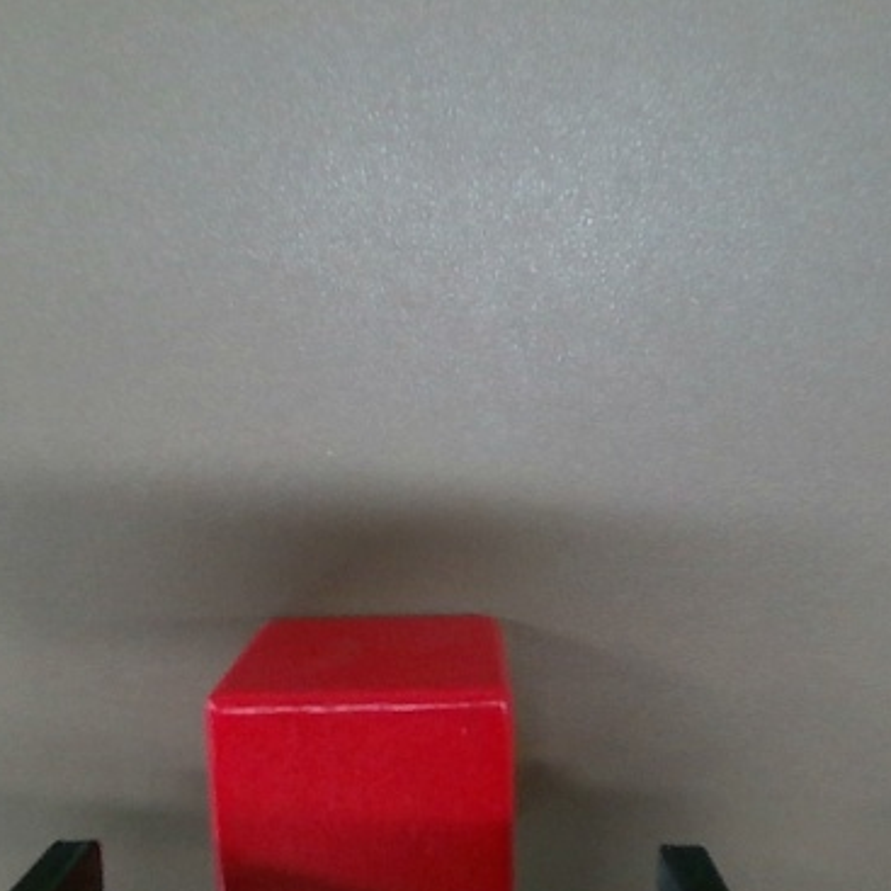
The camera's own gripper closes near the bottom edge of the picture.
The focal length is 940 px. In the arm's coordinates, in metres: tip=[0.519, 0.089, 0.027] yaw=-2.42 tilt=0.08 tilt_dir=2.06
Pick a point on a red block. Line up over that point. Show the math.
Red block: pixel (362, 761)
Going straight down, the gripper lands at: (383, 866)
Error right in the picture ≈ -0.001 m
Error up in the picture ≈ 0.028 m
Picture right, in the arm's axes = (cos(yaw), sin(yaw)) = (cos(-2.42), sin(-2.42)) = (-0.751, -0.661)
Picture up, in the arm's axes = (-sin(yaw), cos(yaw)) = (0.661, -0.751)
Move = error right · picture right + error up · picture up = -0.001 · (-0.751, -0.661) + 0.028 · (0.661, -0.751) = (0.019, -0.020) m
Goal = tip + move = (0.519, 0.089) + (0.019, -0.020) = (0.538, 0.069) m
Distance to move = √(0.019² + (-0.020)²) = 0.028 m
Lined up already (within 0.02 m)? 0.028 ≥ 0.02, so no
